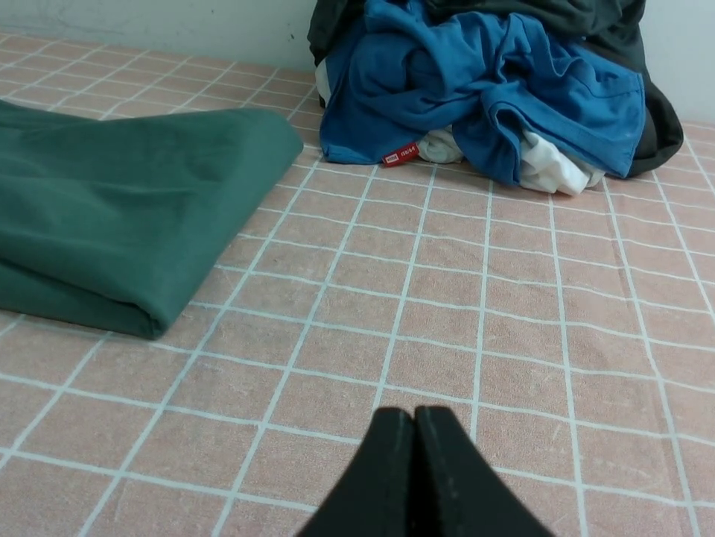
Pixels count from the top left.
> Along the viewing direction, how far away is the surface at <405, 201>?
(A) 20 inches
(B) 31 inches
A
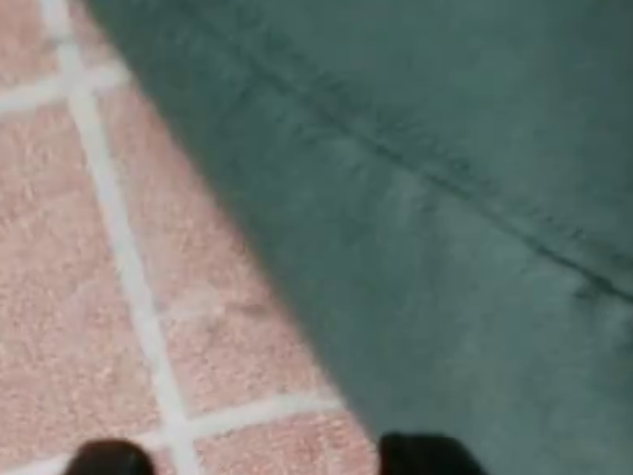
> Along the viewing direction, how far away is the surface at <92, 239>?
(A) 2 inches
(B) 7 inches
(C) 5 inches
(D) 3 inches
B
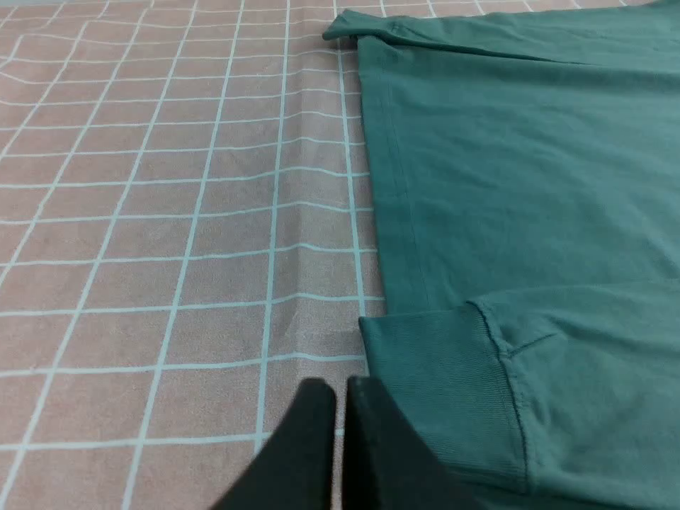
> Along the viewing direction, how far away is the surface at <548, 300>?
(A) 13 inches
(B) 26 inches
A
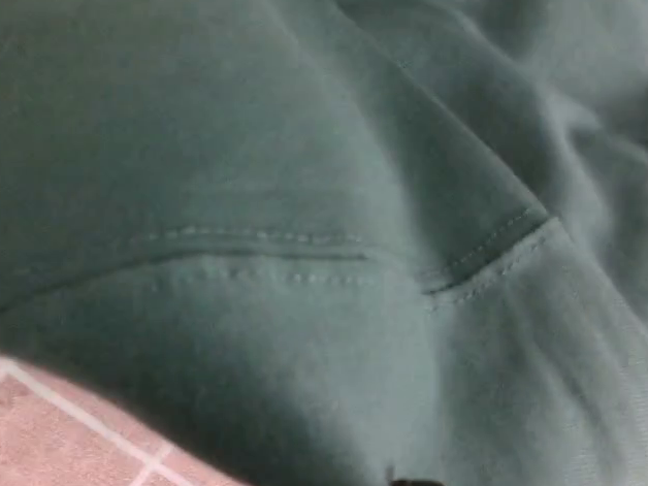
> Along the viewing direction, how far away is the surface at <146, 472>?
(A) 7 inches
(B) 10 inches
B
